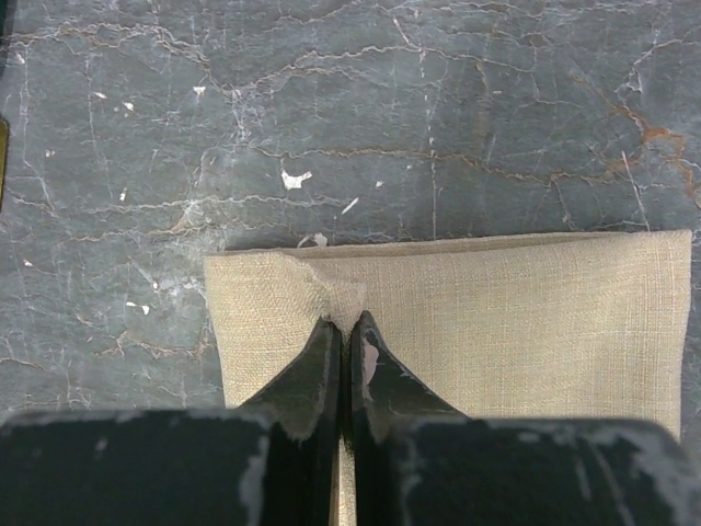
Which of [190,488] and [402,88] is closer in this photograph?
[190,488]

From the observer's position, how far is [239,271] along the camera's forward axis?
0.579 feet

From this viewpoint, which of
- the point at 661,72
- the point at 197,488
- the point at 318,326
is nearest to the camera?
the point at 197,488

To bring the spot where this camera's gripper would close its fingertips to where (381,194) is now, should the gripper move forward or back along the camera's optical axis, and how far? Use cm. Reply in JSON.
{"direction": "forward", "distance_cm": 2.6}

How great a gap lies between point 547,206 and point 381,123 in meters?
0.069

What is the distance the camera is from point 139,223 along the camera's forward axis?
17.7 cm

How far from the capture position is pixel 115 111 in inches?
6.73

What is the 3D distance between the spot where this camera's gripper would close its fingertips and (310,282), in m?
0.030

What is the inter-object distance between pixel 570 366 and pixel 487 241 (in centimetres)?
5.9

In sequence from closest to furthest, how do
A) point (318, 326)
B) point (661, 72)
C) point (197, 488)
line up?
point (197, 488) < point (318, 326) < point (661, 72)

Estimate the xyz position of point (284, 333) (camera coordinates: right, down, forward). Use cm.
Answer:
(-2.5, 2.7, 17.8)

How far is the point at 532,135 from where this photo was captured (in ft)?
0.566

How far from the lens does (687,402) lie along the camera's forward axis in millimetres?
188

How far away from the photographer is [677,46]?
6.62 inches

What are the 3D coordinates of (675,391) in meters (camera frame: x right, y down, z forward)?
(0.130, 0.051, 0.186)

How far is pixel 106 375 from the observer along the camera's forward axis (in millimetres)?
186

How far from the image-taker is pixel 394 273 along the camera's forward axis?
177 mm

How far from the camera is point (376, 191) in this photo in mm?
175

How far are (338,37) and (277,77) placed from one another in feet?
0.085

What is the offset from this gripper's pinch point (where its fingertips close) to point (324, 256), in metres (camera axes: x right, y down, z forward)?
(-0.009, -0.021, 0.029)

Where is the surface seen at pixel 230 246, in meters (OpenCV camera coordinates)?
(-0.045, -0.006, 0.178)

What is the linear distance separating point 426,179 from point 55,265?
0.144 meters

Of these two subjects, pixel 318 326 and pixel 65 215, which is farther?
pixel 65 215

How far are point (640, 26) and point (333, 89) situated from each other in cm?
11.2

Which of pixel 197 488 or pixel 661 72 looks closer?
pixel 197 488

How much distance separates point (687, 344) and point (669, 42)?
0.114 m

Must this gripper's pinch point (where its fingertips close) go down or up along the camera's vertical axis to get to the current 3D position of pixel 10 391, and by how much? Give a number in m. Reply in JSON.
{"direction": "down", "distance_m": 0.032}
